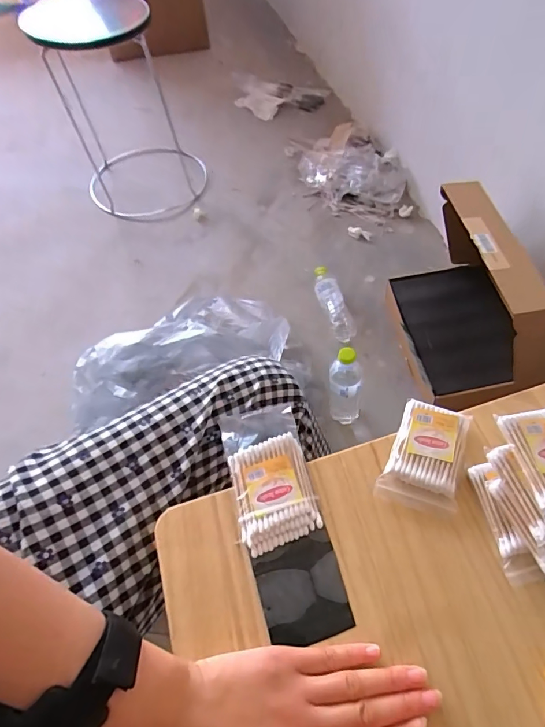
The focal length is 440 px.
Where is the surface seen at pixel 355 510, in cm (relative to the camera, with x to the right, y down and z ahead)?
(7.1, 11.9, 34.5)

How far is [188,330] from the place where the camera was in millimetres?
881

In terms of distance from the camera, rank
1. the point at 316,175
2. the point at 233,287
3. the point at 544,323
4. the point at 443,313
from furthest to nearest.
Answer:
the point at 316,175 → the point at 233,287 → the point at 443,313 → the point at 544,323

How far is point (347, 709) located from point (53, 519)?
262 mm

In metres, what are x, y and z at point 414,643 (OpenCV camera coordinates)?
(0.102, 0.198, 0.289)

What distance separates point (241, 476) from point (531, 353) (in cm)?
63.0

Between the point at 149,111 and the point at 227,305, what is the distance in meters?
1.071

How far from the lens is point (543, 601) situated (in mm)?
282

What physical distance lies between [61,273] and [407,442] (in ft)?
4.273

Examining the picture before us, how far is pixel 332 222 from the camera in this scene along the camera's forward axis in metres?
1.358

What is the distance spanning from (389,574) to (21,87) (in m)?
2.242

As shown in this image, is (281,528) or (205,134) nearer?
(281,528)

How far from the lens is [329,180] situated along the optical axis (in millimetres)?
1392

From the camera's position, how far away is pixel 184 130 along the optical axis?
1648mm

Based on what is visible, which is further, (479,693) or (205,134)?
(205,134)

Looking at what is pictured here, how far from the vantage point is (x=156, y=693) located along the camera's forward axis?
0.258 m

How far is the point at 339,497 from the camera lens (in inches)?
13.87

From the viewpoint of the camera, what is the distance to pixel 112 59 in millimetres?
1931

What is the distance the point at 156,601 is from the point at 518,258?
72.4cm

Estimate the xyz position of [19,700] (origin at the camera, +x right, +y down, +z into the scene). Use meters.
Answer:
(-0.122, 0.170, 0.239)

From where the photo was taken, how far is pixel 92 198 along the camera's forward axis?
4.911 feet

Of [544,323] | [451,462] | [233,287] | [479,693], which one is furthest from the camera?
[233,287]

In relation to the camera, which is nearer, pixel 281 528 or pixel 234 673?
pixel 234 673
